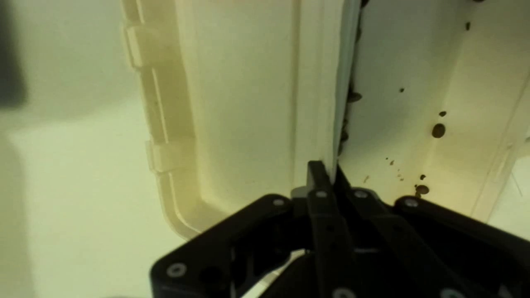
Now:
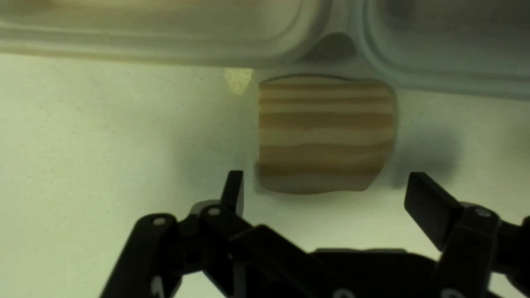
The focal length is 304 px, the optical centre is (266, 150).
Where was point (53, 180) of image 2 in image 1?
[142, 209]
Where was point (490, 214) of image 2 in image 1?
on the gripper
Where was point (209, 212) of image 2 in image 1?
on the gripper
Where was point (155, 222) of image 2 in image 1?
on the gripper
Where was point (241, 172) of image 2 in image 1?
on the gripper
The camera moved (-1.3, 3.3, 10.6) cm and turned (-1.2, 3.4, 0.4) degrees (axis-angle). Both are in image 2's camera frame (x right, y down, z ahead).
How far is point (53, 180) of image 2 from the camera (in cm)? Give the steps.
Match in image 1: (142, 209)
Lens distortion: small
Corrected for the turn = (142, 209) rotated by (1.2, -3.4, -0.4) degrees = (121, 205)
Shift in x = 121 - 53 = 68 px
Pixels from centre = 121 - 266 = -145 px
Depth = (focal length × move right - pixels from centre × move ahead) / shift = (304 × (-1.3) - (-145) × 10.6) / 68 = (-395.2 - (-1537)) / 68 = 1141.8 / 68 = 16.8 cm
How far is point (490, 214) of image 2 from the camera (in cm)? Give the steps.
Match in image 1: it moves with the camera, so can't triangulate
Depth ≈ 11.3 cm
